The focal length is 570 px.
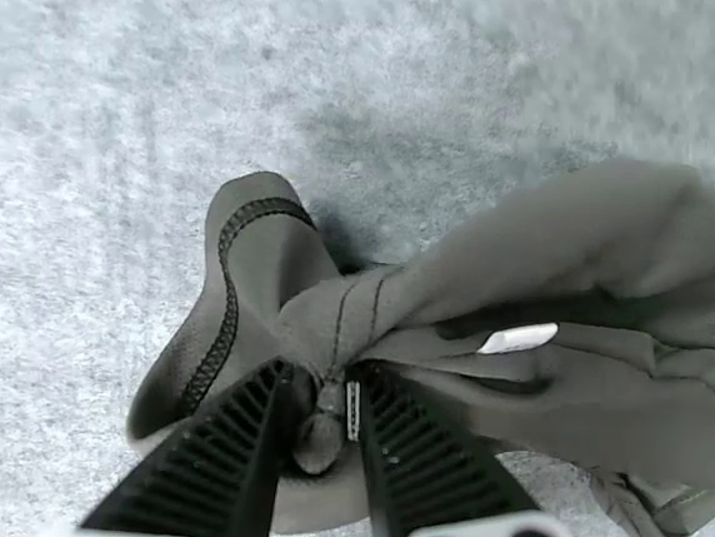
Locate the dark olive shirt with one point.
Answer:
(585, 268)

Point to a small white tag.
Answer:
(519, 338)

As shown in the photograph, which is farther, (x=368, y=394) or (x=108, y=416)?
(x=108, y=416)

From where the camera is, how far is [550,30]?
0.600 feet

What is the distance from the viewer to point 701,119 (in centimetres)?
19.4

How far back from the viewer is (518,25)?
18.2cm

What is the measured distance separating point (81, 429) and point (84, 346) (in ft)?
0.142

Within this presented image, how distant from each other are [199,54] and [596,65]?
12.8cm

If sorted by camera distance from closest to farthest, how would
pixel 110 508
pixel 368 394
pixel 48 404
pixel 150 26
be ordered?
pixel 110 508, pixel 368 394, pixel 150 26, pixel 48 404

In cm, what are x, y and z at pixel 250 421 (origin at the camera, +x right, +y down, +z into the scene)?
(-2.0, 2.8, 10.4)

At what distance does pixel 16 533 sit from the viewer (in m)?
0.272

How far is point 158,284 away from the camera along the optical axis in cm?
21.6

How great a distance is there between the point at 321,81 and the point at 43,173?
103mm

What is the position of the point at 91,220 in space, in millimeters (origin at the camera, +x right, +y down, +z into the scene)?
(-97, -17, 206)

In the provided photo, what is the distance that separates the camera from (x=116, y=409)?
0.788 ft

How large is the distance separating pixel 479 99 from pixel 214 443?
14.2 centimetres

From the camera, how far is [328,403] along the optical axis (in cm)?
12.3

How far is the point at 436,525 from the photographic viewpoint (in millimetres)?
80
